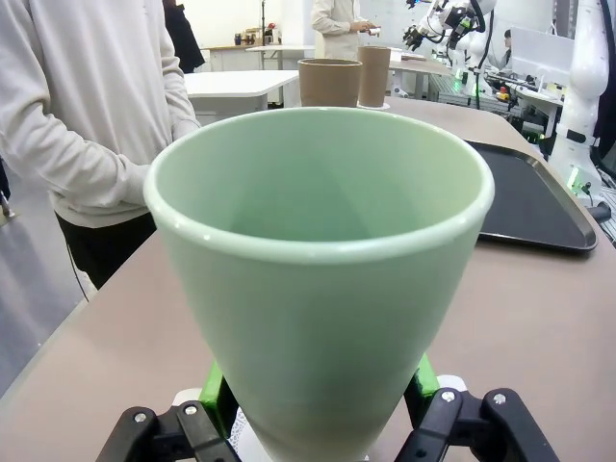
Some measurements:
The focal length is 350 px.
Query: Let me know the depth of the pale mint green tumbler at (x=323, y=279).
Result: 2.1 inches.
Query: For this image, determine the depth of the surface at (x=334, y=192).
Result: 4.5 inches.
Query: What distance is the surface at (x=488, y=80) from the camera at?
Result: 90.8 inches.
